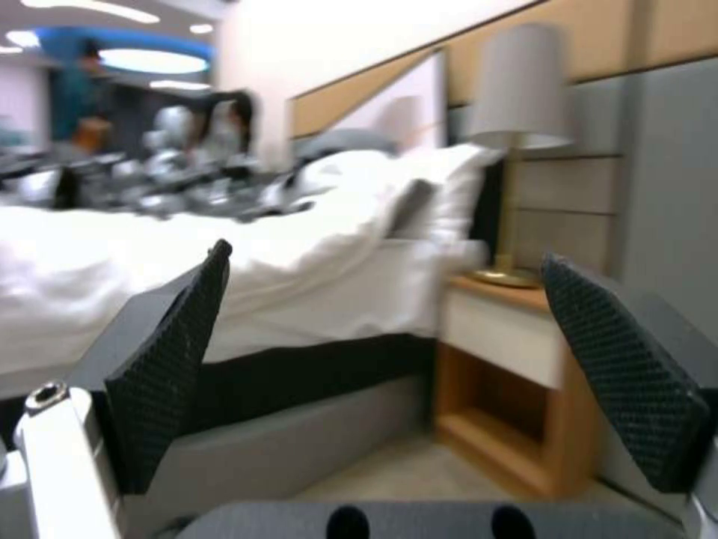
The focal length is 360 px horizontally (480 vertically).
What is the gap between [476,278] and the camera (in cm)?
109.7

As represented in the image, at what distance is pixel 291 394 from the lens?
93.8 centimetres

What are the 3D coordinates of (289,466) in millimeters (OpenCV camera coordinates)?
(-180, 383, 939)

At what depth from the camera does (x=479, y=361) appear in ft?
4.289

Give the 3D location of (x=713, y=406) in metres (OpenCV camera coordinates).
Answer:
(0.067, 0.019, 0.068)

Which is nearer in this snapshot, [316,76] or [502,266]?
[502,266]

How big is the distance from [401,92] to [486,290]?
2.711 ft

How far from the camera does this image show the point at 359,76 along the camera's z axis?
190.1 cm

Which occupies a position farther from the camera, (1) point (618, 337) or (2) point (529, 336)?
(2) point (529, 336)

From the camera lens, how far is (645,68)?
0.950 m

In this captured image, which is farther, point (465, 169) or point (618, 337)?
point (465, 169)

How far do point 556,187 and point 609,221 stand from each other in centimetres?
17.2

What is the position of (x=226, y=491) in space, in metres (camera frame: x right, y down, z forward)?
(-0.305, 0.385, 0.835)

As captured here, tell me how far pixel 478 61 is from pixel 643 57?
0.506 metres

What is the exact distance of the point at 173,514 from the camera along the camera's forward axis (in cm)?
78.7

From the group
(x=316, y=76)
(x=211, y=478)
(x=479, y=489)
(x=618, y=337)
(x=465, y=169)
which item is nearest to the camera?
(x=618, y=337)

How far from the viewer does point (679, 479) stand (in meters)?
0.075

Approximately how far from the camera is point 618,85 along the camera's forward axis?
0.999m

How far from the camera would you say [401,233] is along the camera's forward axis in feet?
3.881

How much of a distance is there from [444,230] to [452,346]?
292 mm

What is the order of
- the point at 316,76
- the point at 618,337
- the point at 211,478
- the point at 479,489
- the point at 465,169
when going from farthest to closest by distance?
the point at 316,76 → the point at 465,169 → the point at 479,489 → the point at 211,478 → the point at 618,337

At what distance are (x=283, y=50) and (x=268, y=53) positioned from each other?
23.5cm

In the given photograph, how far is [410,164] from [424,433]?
0.750 m
